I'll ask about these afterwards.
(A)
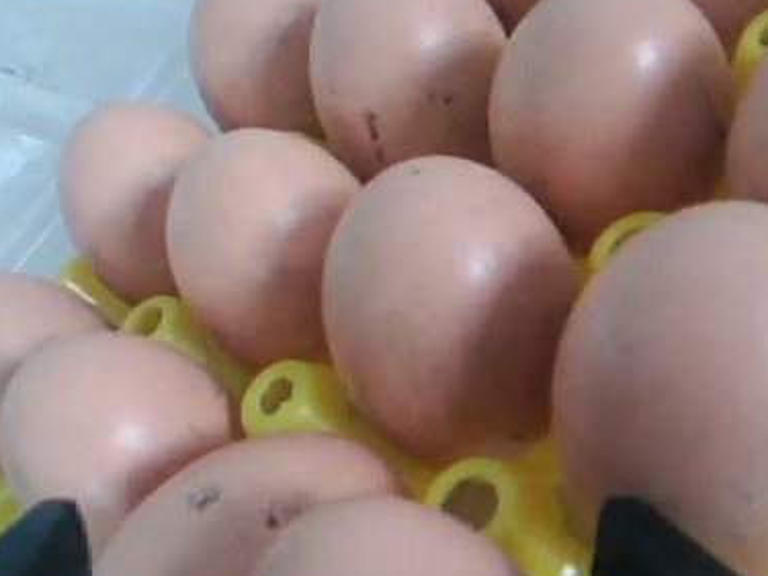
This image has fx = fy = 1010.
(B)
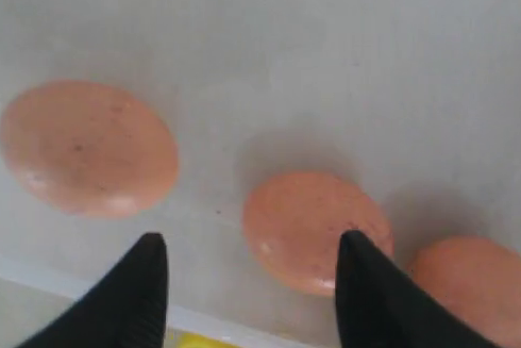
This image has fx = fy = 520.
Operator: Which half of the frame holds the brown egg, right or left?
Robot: Left
